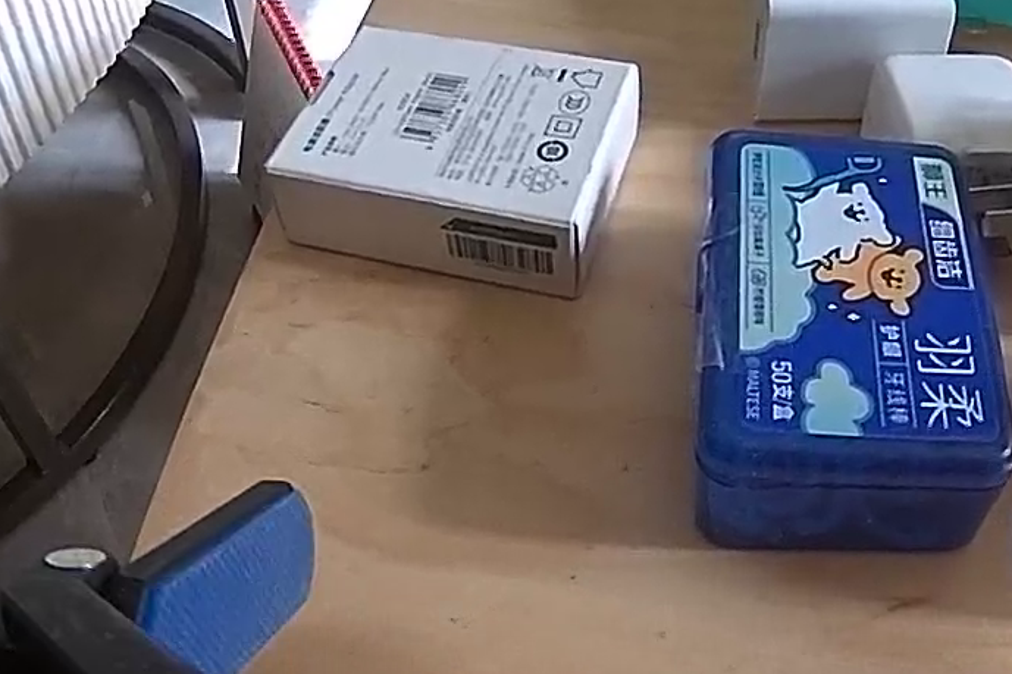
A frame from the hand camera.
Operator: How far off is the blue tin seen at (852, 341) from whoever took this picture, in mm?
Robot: I'd estimate 204 mm.
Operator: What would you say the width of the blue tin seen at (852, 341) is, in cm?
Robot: I'd estimate 5.8 cm.
